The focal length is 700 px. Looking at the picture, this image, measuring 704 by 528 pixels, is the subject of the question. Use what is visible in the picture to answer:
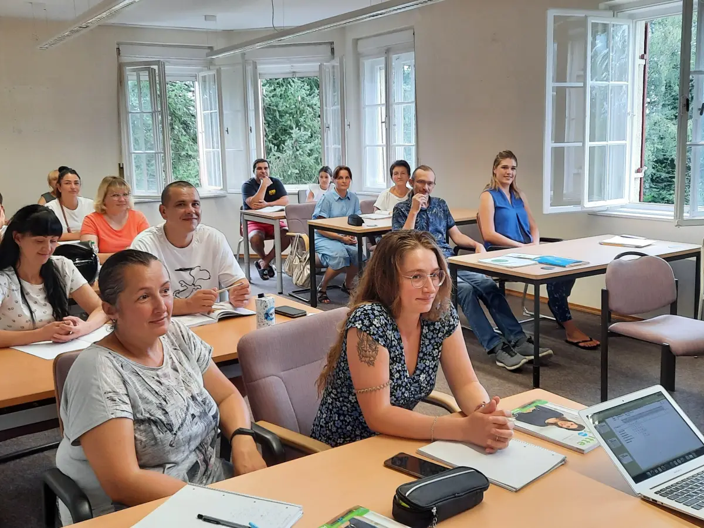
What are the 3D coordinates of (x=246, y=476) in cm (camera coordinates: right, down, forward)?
(-23, 47, 156)

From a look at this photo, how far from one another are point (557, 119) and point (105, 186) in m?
3.35

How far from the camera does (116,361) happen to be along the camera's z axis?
1763 millimetres

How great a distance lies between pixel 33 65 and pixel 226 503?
7647 millimetres

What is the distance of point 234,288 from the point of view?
3.00 meters

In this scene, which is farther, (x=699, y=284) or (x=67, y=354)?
(x=699, y=284)

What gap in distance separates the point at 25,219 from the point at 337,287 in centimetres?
457

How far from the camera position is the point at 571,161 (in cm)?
547

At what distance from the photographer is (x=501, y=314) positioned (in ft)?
15.1

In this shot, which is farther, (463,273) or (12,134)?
(12,134)

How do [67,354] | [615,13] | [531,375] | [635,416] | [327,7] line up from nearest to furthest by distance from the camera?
1. [635,416]
2. [67,354]
3. [531,375]
4. [615,13]
5. [327,7]

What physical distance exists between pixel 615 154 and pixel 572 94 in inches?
26.5

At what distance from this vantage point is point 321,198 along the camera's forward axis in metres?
6.96

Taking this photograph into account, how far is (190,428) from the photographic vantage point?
1877mm

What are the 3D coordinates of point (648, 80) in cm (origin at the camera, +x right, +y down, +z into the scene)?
(245, -152, 576)

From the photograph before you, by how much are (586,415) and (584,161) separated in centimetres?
438

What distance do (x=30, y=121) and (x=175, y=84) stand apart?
1.88 metres

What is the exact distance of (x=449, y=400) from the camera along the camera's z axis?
217 cm

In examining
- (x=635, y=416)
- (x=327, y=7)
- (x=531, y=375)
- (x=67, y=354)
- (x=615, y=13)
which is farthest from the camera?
(x=327, y=7)

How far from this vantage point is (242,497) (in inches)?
55.2

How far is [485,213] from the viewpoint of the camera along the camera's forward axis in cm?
507

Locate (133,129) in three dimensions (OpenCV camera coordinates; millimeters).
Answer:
(-2601, -1597, 8414)

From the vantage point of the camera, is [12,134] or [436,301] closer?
[436,301]
